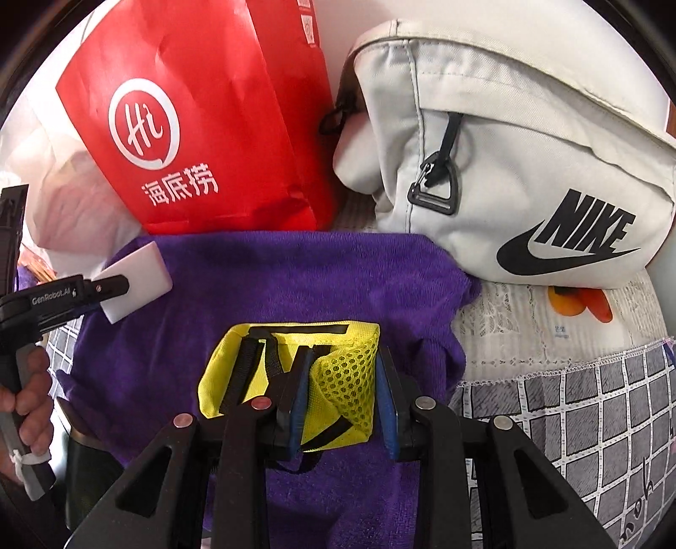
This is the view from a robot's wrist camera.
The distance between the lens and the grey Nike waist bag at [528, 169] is 4.3 inches.
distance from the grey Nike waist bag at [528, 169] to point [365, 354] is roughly 5.3 inches
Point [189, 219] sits 8.1 inches from the camera.
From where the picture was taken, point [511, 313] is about 6.5 inches away.
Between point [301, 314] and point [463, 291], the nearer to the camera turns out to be point [463, 291].
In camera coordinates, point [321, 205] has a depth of 8.0 inches.
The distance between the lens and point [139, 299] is 7.4 inches.
